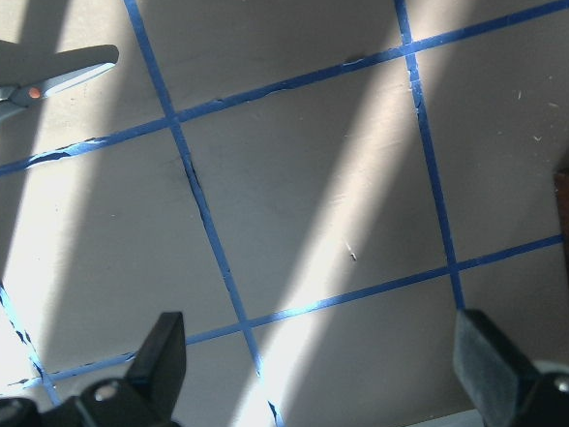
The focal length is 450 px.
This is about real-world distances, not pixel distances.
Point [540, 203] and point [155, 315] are 42.7 cm apart.
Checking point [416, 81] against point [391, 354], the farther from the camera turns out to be point [391, 354].
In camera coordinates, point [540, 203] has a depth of 47.3 cm.
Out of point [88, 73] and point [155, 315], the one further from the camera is point [155, 315].
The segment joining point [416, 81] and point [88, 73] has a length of 31.2 cm.
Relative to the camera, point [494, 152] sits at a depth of 45.7 cm.
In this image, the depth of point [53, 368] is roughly 50.7 cm.
